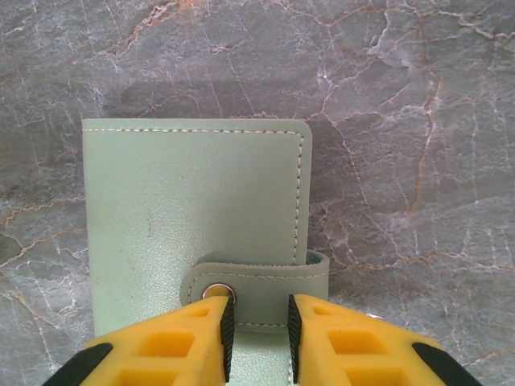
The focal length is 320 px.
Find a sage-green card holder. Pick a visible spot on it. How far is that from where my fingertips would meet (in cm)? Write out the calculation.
Where the fingertips would meet: at (262, 308), depth ≈ 9.3 cm
Sage-green card holder: at (197, 201), depth ≈ 9.1 cm
Ahead = object depth − fingertip depth = 9.1 − 9.3 = -0.2 cm
Right of the fingertips ≈ -1.9 cm
Down from the fingertips ≈ -3.2 cm
Total distance = √(ahead² + right² + down²) = √((-0.2)² + (-1.9)² + (-3.2)²) = 3.7 cm
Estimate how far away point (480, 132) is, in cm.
9.4
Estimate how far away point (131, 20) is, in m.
0.109
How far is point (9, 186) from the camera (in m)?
0.129
